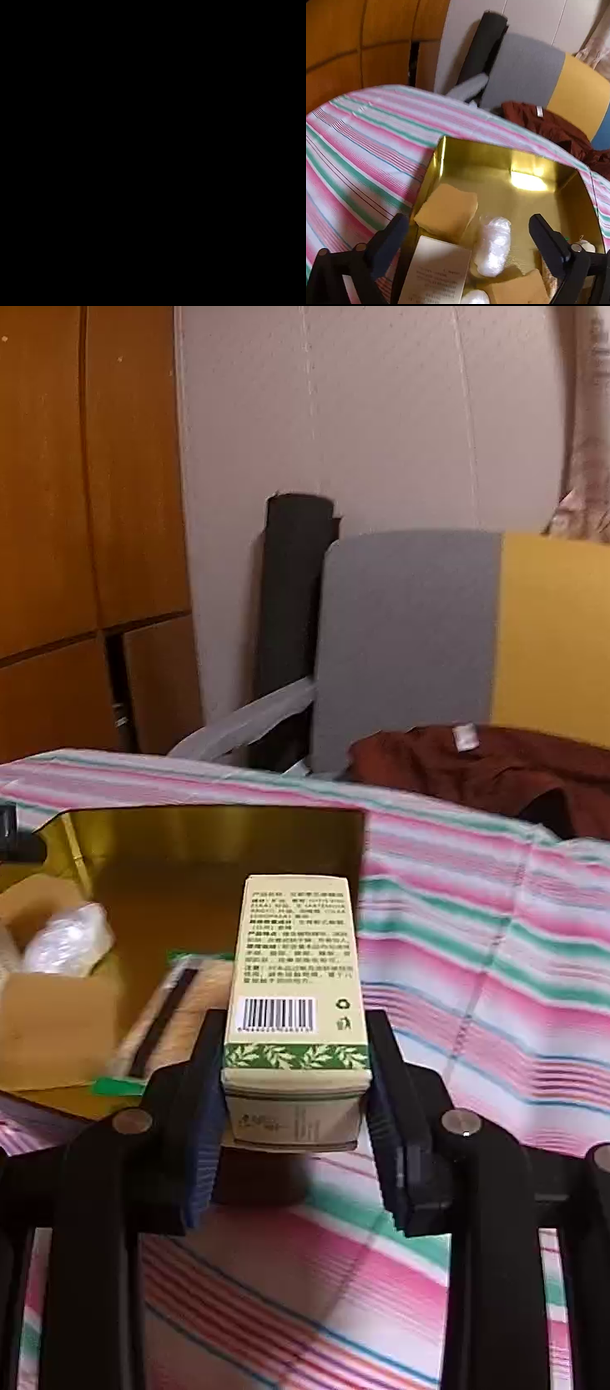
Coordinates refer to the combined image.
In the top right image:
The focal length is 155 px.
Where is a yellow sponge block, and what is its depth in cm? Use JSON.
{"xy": [447, 216], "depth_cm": 17.0}
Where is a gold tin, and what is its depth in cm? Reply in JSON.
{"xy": [519, 158], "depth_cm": 26.3}
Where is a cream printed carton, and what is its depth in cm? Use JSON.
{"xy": [434, 279], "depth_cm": 10.5}
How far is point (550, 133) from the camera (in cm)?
68.5
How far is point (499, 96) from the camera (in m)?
0.828
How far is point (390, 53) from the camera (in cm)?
56.5
